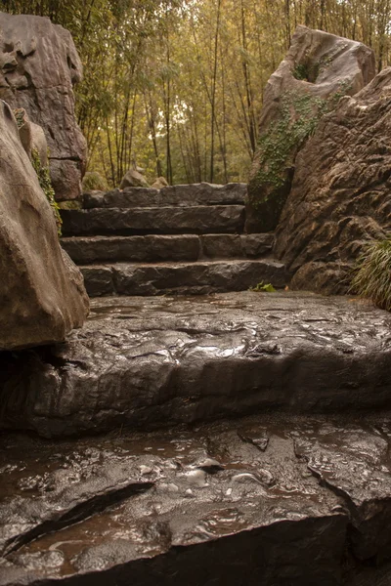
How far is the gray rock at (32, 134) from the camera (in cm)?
296.2
